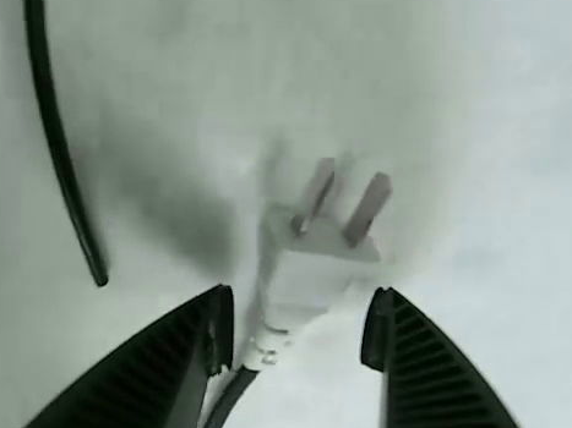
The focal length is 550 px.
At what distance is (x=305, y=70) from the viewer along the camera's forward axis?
110mm

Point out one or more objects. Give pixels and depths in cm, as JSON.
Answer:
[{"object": "white two-prong plug", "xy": [316, 258], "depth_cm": 11.4}]

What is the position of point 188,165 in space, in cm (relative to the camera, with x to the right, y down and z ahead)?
(-2.1, -1.0, 11.8)

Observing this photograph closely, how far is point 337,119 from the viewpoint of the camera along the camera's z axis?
0.11m

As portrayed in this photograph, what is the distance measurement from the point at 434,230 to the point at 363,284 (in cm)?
2.1

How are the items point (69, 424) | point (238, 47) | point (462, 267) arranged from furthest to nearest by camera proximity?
point (462, 267) > point (238, 47) > point (69, 424)

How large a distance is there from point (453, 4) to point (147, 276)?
0.286 feet

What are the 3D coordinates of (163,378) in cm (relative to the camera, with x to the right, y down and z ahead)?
(-2.2, 3.0, 9.9)

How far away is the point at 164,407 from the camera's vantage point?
93mm

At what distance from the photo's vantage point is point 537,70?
110 millimetres

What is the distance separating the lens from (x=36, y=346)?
0.14 meters

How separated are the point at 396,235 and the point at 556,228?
0.04 m

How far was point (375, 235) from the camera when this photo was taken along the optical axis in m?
0.13

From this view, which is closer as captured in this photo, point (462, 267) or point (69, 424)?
point (69, 424)

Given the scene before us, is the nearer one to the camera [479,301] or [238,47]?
[238,47]

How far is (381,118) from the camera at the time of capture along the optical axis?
114 millimetres

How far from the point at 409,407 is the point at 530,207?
56 mm

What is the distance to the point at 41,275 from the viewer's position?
0.13 m
